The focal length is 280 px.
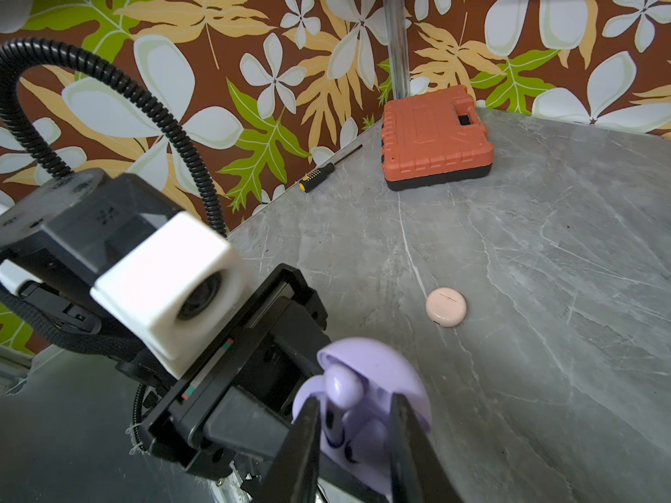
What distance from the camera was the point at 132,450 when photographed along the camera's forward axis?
1.214 feet

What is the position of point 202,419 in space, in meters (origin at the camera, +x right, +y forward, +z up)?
(-0.055, 0.122, -0.066)

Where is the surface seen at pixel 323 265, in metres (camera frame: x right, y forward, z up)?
(-0.018, 0.480, -0.021)

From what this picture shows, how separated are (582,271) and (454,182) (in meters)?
0.242

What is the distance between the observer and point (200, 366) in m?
0.138

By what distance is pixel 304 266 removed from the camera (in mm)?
491

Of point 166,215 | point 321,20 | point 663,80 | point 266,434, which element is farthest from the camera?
point 321,20

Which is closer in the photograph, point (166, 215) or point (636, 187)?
point (166, 215)

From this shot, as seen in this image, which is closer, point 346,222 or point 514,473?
point 514,473

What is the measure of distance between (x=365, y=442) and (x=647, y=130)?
725mm

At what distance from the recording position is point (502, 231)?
41.9cm

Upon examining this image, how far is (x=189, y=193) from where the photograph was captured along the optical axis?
1.942 ft

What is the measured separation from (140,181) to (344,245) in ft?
1.341

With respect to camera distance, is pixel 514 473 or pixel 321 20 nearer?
pixel 514 473

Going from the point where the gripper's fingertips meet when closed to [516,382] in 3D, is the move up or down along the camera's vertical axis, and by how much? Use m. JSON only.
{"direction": "down", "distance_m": 0.081}

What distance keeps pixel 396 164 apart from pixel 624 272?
0.347 metres

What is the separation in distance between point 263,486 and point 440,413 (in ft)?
0.954

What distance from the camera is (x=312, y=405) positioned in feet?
0.295

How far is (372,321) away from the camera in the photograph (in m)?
0.389

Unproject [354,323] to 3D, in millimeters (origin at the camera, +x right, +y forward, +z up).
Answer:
(28, 395, -94)

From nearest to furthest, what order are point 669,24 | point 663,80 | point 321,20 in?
point 669,24 < point 663,80 < point 321,20

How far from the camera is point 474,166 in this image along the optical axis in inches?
19.01

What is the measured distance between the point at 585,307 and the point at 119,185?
0.436 meters

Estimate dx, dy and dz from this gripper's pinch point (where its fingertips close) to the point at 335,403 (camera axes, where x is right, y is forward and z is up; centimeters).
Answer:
(-0.5, 0.4, 0.1)

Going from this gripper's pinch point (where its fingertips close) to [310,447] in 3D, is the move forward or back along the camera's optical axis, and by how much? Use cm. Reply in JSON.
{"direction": "back", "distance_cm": 2.0}

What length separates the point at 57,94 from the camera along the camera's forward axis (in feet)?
1.381

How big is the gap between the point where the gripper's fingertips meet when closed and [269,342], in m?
0.061
